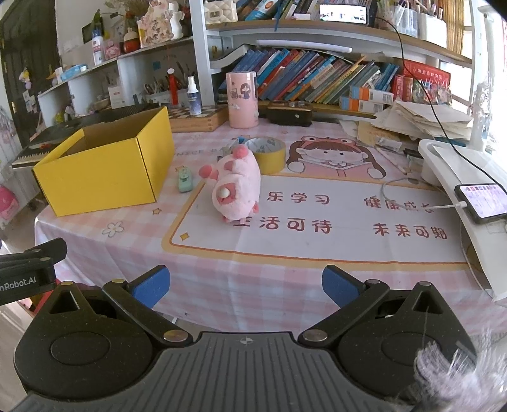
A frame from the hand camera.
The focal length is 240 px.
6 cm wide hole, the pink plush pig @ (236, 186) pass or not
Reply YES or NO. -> NO.
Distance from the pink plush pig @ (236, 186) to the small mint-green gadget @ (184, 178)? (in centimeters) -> 15.0 cm.
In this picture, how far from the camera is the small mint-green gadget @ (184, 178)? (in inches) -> 16.3 in.
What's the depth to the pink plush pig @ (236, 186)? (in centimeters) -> 30.2 cm.
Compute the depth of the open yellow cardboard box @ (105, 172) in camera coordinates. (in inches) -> 13.3 in.
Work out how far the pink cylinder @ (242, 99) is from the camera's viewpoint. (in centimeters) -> 60.8 cm.
